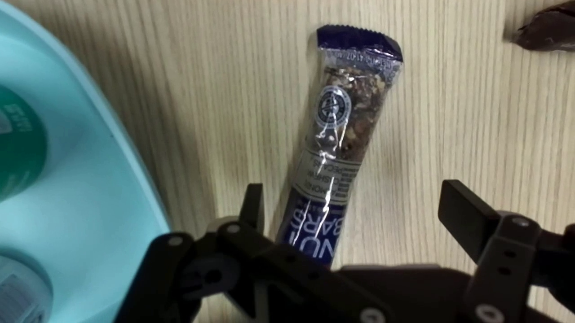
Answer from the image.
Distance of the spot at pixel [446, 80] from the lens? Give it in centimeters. 18.6 cm from the camera.
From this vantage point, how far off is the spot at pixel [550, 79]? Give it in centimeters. Roughly 19.5 cm.
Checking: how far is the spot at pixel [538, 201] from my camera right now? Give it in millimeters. I'd estimate 215 mm.
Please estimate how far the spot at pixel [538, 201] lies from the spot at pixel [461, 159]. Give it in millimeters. Roughly 66 mm.
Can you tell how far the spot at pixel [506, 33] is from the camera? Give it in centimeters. The spot at pixel [506, 33] sits about 18.4 cm away.
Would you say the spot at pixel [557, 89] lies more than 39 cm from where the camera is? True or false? false
